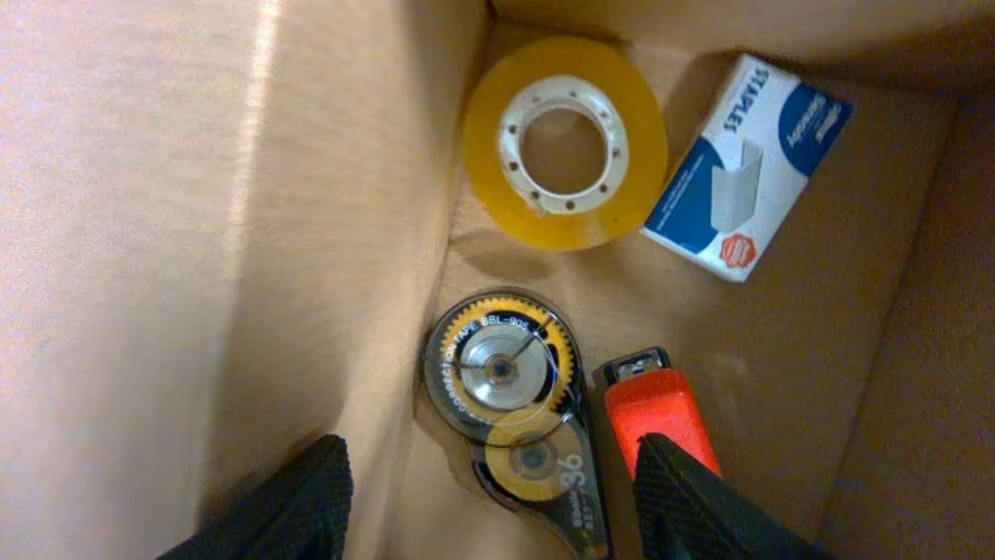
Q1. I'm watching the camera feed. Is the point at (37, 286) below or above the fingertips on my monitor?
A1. Above.

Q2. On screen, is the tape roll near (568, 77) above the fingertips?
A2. Yes.

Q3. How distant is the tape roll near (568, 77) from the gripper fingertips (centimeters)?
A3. Around 10 cm.

